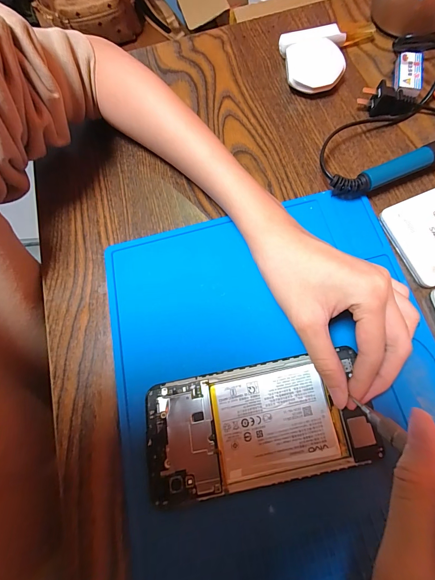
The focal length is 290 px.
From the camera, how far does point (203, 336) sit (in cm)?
23.1

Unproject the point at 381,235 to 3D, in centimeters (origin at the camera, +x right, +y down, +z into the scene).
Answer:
(13.8, -4.7, 22.4)

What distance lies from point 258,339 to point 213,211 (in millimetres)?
117

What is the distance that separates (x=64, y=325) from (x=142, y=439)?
0.106 metres

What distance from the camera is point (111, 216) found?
27.1 centimetres

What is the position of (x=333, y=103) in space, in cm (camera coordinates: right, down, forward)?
(12.0, -19.2, 26.3)

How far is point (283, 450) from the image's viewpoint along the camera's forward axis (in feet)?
0.647

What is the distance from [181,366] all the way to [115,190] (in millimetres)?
171

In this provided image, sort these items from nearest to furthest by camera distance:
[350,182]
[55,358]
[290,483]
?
[290,483] < [350,182] < [55,358]

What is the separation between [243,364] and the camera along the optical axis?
21.7 cm

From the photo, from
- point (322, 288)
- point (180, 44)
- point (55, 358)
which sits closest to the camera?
point (322, 288)

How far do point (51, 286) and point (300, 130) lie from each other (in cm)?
26.5

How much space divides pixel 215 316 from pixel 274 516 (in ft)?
0.426

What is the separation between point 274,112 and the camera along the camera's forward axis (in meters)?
0.270

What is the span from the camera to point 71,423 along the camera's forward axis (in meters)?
0.233

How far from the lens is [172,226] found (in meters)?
0.258

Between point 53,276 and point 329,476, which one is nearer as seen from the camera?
point 329,476

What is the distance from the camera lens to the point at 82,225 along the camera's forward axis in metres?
0.272

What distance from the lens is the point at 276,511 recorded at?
19.7 centimetres

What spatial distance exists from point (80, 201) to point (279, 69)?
249 millimetres

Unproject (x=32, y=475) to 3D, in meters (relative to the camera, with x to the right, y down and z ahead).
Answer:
(-0.143, 0.143, 0.275)

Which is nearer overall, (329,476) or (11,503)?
(329,476)

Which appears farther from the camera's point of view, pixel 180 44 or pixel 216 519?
pixel 180 44
